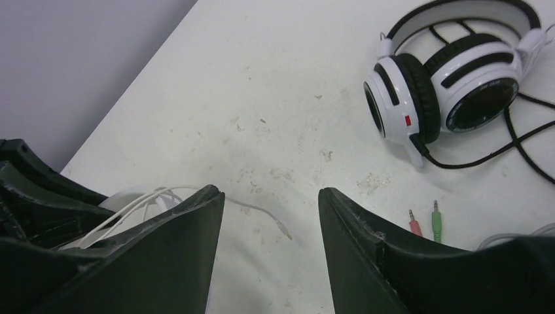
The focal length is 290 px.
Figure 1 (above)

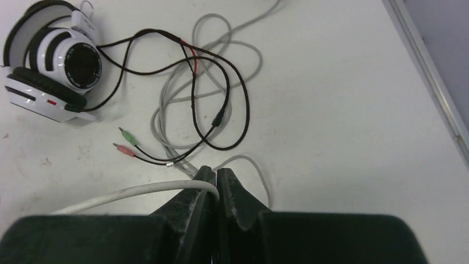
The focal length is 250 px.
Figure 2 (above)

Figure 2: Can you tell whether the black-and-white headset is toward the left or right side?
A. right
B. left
B.

